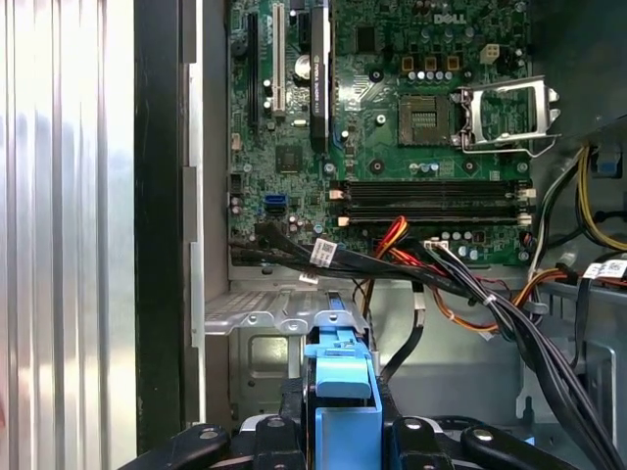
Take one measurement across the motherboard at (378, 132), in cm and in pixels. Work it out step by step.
Physical span ≈ 23.7 cm
Opposite edges: (231, 132), (532, 132)
Apparent span = 532 - 231 = 301 px
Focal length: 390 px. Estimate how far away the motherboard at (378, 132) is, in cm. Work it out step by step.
Distance from the camera = focal length × physical span / apparent span = 390 × 23.7 / 301 = 30.7 cm
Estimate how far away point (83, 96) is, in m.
0.332
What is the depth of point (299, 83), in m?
0.313
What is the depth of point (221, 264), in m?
0.302
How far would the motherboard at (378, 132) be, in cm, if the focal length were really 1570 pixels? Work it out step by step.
Distance from the camera = focal length × physical span / apparent span = 1570 × 23.7 / 301 = 123.6 cm
